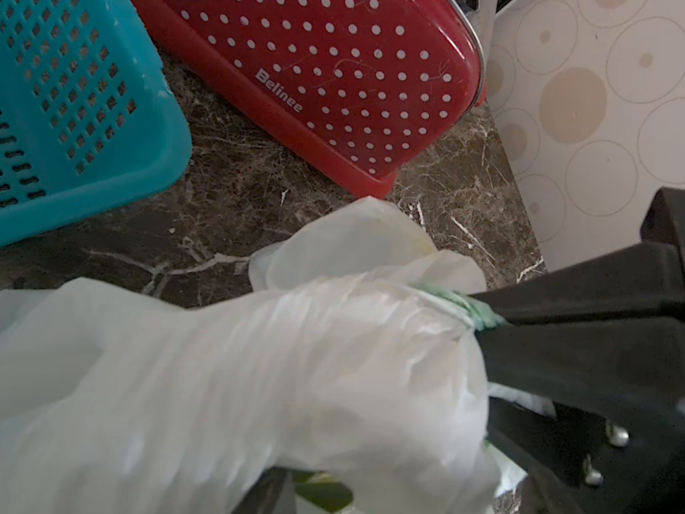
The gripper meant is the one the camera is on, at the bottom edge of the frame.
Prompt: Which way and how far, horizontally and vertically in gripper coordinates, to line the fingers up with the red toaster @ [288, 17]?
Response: Left 3.2in and up 2.6in

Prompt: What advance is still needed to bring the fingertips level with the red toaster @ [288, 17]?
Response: Around 11.8in

